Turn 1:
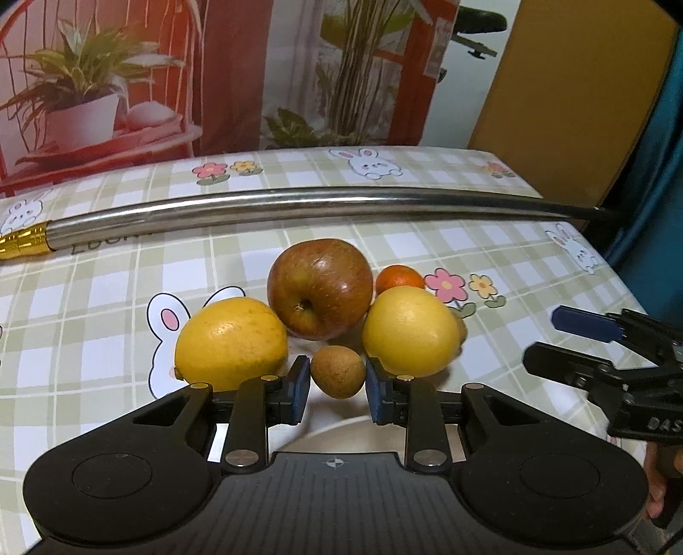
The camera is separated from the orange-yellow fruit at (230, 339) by 14.9 centimetres.
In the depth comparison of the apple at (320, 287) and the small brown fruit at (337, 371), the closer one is the small brown fruit.
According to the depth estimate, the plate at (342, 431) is 15.2 centimetres from the camera.
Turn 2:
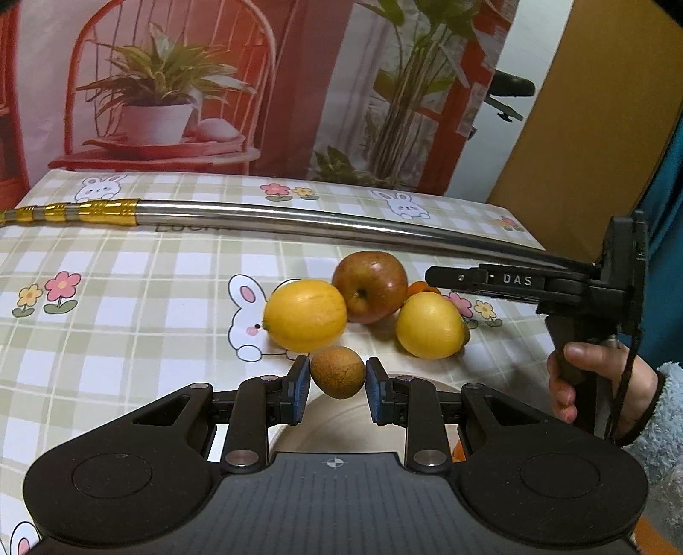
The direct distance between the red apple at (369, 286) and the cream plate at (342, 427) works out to 11.2 centimetres.
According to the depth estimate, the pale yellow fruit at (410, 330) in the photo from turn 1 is 17.5 centimetres from the camera.
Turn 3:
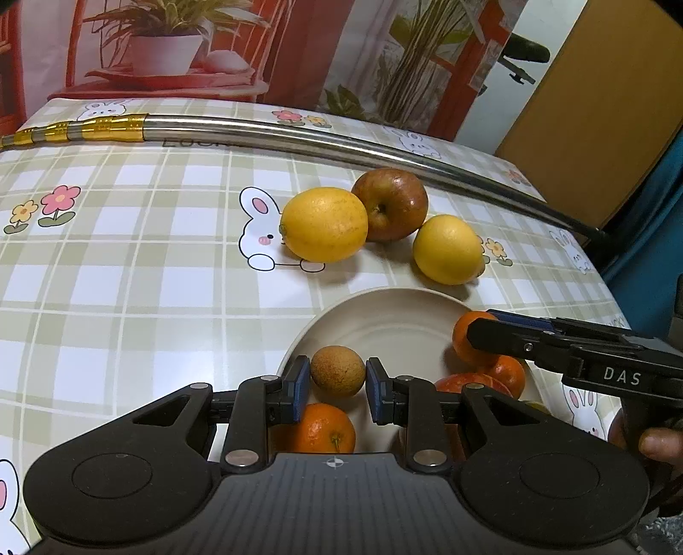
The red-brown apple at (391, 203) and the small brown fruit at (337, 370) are 14.7 centimetres apart.
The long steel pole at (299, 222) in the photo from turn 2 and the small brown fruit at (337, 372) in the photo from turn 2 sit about 24.1 centimetres from each other.
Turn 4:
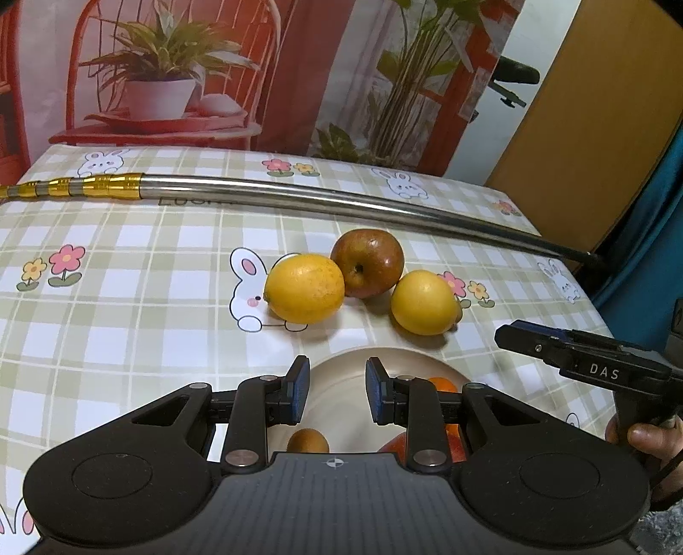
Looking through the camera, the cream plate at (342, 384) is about 22.8 centimetres away.
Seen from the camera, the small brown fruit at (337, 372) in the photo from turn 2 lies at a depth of 13.9 centimetres.
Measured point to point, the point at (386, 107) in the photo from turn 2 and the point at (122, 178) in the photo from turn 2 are 53.9 centimetres apart.
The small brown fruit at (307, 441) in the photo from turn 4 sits 17.3 centimetres from the camera.
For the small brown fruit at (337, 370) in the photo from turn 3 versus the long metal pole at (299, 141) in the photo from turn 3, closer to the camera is the small brown fruit.
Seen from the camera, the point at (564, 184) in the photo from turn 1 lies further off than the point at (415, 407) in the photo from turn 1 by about 40.8 centimetres.
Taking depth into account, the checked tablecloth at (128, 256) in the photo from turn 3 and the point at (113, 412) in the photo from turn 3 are 10.9 centimetres apart.
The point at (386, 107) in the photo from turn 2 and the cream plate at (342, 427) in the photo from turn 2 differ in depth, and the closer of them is the cream plate at (342, 427) in the photo from turn 2.
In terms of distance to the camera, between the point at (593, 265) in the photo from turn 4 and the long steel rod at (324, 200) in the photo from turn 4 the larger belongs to the point at (593, 265) in the photo from turn 4.
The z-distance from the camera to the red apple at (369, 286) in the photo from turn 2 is 25.6 centimetres.
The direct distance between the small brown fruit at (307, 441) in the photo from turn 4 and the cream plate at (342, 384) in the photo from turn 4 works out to 6.2 centimetres.
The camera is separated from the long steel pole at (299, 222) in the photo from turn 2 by 34.9 centimetres.
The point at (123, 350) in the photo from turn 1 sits 17.9 centimetres from the camera.
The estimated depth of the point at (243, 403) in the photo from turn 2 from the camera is 8.7 centimetres.
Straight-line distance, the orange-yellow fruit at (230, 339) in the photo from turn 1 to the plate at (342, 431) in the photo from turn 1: 7.3 centimetres.
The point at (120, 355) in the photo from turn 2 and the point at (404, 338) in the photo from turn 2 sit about 23.1 centimetres from each other.
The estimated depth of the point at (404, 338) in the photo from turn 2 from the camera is 26.0 centimetres.
